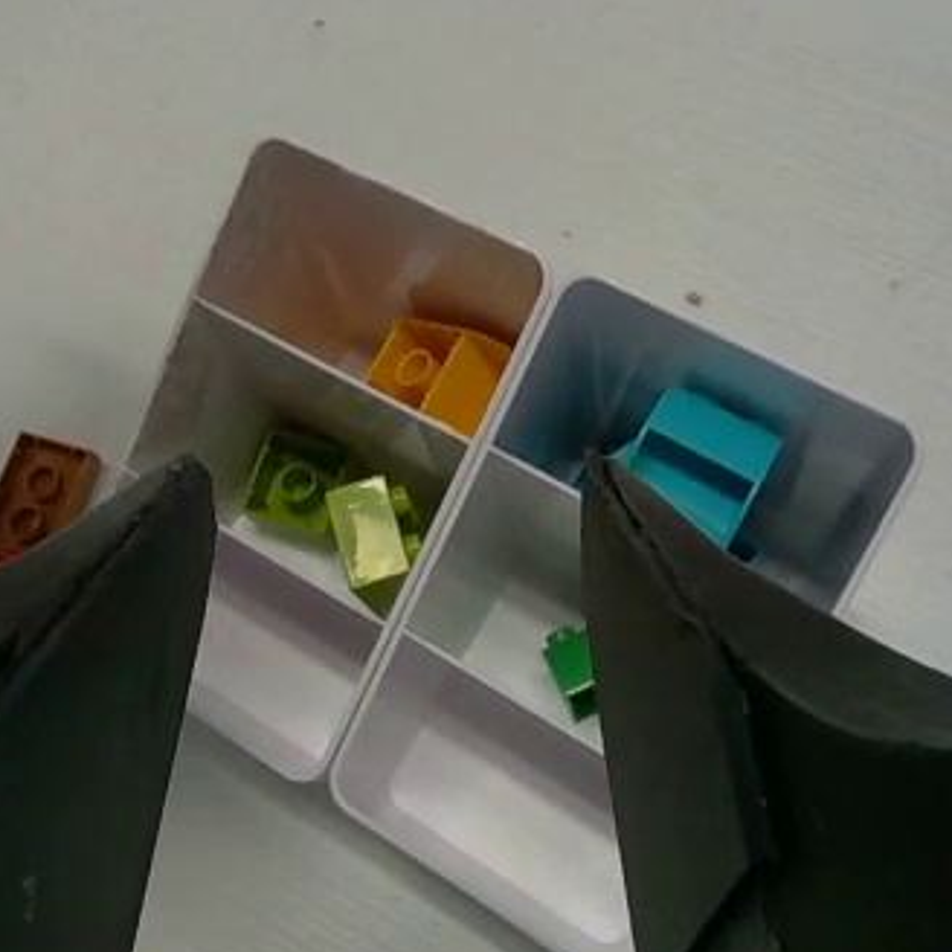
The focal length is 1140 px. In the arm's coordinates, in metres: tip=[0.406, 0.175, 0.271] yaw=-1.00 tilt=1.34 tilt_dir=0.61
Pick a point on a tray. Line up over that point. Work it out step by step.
Tray: at (515, 764)
Going straight down, the gripper lands at: (507, 704)
Gap right in the picture: about -0.003 m
Gap up in the picture: about -0.007 m
Picture right, in the arm's axes = (cos(yaw), sin(yaw)) = (cos(-1.00), sin(-1.00)) = (0.540, -0.841)
Picture up, in the arm's axes = (-sin(yaw), cos(yaw)) = (0.841, 0.540)
Move = gap right * picture right + gap up * picture up = -0.003 * (0.540, -0.841) + (-0.007) * (0.841, 0.540) = (-0.008, -0.001) m
New position = tip + move = (0.406, 0.175) + (-0.008, -0.001) = (0.398, 0.174) m
Length of the move = sqrt((-0.008)^2 + (-0.001)^2) = 0.008 m
Lined up to begin with (within 0.02 m)? 0.008 < 0.02, so yes
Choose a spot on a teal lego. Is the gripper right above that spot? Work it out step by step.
Teal lego: at (709, 454)
Going straight down, the gripper lands at: (507, 704)
Gap right in the picture: about 0.055 m
Gap up in the picture: about 0.052 m
Picture right, in the arm's axes = (cos(yaw), sin(yaw)) = (cos(-1.00), sin(-1.00)) = (0.540, -0.841)
Picture up, in the arm's axes = (-sin(yaw), cos(yaw)) = (0.841, 0.540)
Move = gap right * picture right + gap up * picture up = 0.055 * (0.540, -0.841) + 0.052 * (0.841, 0.540) = (0.073, -0.018) m
New position = tip + move = (0.406, 0.175) + (0.073, -0.018) = (0.479, 0.157) m
Length of the move = sqrt(0.073^2 + (-0.018)^2) = 0.075 m
Lined up (within 0.02 m)? 0.075 >= 0.02, so no
